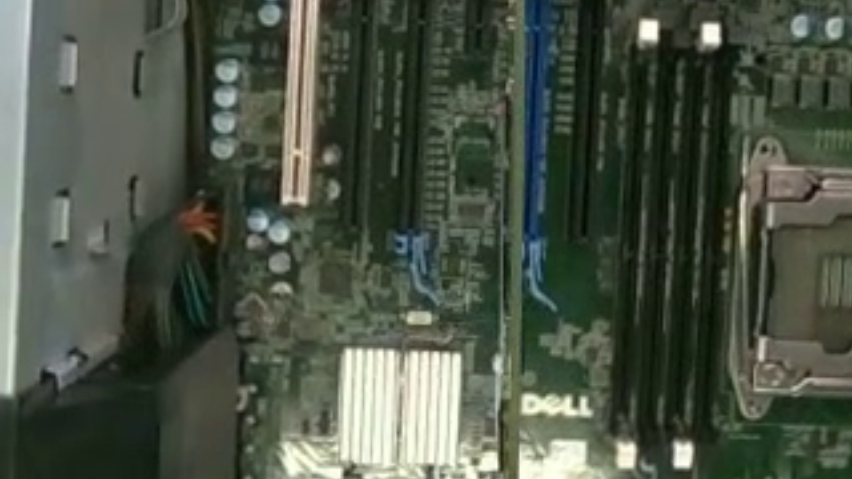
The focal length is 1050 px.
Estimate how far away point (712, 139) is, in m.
0.38
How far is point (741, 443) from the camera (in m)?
0.39
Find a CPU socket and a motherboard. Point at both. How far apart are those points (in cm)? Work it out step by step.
CPU socket: at (837, 270), depth ≈ 38.2 cm
Motherboard: at (648, 107), depth ≈ 38.1 cm
Gap across the image ≈ 9.1 cm
Depth gap = 38.2 - 38.1 = 0.1 cm
Distance = √(gap across the image² + depth gap²) = √(9.1² + 0.1²) = 9.1 cm
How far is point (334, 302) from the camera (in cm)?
38.2
